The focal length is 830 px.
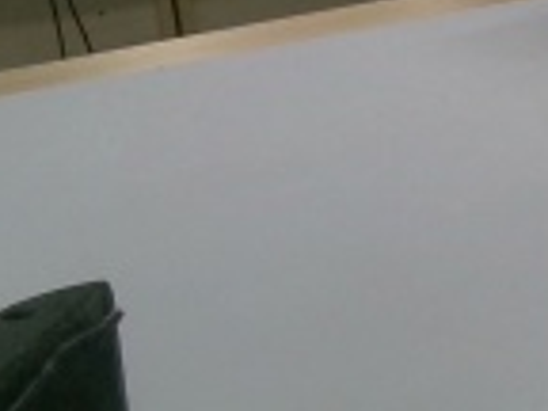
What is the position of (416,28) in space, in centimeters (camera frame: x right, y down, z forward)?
(8.5, -10.4, 48.6)

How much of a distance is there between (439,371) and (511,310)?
0.125ft

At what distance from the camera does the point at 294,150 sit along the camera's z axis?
371mm

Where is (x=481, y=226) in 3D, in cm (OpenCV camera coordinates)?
(7.9, 0.8, 30.7)

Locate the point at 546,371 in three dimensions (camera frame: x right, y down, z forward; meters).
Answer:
(0.082, 0.050, 0.237)

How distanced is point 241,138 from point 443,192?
10.1 centimetres

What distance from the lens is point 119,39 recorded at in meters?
1.58

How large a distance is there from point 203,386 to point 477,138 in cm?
18.1

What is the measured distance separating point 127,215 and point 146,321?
6.9cm

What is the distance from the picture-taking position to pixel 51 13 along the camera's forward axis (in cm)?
150.7

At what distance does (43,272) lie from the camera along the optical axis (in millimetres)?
310

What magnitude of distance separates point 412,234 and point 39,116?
204 millimetres

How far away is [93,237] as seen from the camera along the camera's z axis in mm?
326

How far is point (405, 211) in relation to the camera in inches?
12.62

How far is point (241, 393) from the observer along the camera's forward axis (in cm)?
24.6

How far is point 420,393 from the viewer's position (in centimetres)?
23.6

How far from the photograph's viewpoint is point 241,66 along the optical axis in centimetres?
45.5

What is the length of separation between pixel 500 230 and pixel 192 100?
7.22 inches
